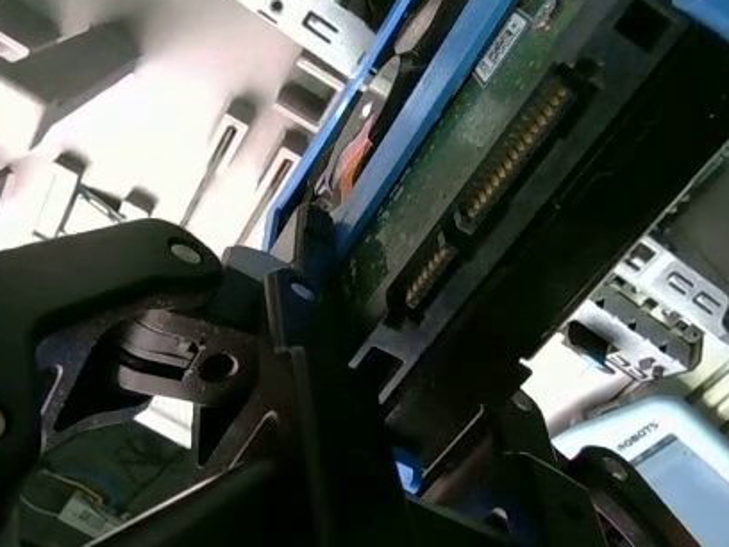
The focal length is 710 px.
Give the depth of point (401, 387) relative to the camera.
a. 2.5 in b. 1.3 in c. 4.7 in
c. 4.7 in
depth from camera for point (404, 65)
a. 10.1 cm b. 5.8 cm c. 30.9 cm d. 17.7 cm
d. 17.7 cm
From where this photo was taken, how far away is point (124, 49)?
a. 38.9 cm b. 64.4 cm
a. 38.9 cm
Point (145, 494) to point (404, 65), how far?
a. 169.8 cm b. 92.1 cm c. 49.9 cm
a. 169.8 cm
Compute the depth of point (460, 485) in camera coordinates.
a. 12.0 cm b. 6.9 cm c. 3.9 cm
a. 12.0 cm
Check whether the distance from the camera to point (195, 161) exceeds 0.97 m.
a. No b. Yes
a. No
